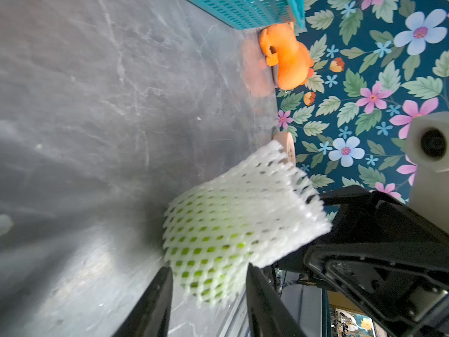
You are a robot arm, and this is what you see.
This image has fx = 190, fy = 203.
> Is the basket at (245,14) inside 0.2 m of the manipulator's finger tips?
a) Yes
b) No
b
